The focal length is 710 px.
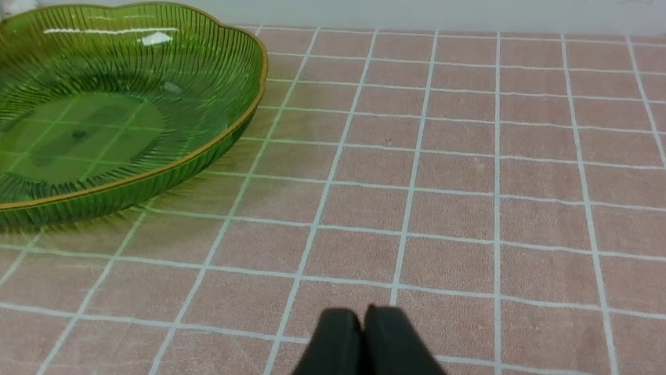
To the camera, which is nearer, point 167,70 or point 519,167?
point 519,167

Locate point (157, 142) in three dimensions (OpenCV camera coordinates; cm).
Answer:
(-10.8, -2.8, 43.9)

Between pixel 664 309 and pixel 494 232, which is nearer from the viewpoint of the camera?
pixel 664 309

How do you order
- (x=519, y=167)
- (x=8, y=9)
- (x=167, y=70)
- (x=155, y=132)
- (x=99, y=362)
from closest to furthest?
(x=99, y=362) < (x=519, y=167) < (x=155, y=132) < (x=167, y=70) < (x=8, y=9)

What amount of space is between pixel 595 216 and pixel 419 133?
0.117 meters

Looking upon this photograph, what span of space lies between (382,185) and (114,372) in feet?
0.553

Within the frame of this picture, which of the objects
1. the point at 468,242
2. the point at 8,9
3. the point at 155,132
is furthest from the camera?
the point at 8,9

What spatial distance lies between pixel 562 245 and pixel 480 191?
2.17 inches

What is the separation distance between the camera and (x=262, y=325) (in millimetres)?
314

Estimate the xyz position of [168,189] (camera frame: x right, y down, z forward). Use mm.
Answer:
(-88, 1, 381)

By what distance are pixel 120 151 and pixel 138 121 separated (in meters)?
0.033

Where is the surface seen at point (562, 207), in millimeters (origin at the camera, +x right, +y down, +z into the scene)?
(119, 10, 369)

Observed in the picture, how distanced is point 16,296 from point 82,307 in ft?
0.114

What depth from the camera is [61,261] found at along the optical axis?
35.4 cm

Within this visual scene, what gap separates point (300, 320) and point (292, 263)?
37 millimetres

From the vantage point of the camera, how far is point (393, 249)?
1.142 ft

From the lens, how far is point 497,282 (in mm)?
328

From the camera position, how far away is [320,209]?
37.7 centimetres

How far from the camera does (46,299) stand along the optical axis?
0.335m

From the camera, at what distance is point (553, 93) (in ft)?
1.529

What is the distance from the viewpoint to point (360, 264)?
341 mm

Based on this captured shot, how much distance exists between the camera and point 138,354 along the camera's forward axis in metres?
0.305

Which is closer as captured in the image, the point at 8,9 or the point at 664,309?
the point at 664,309
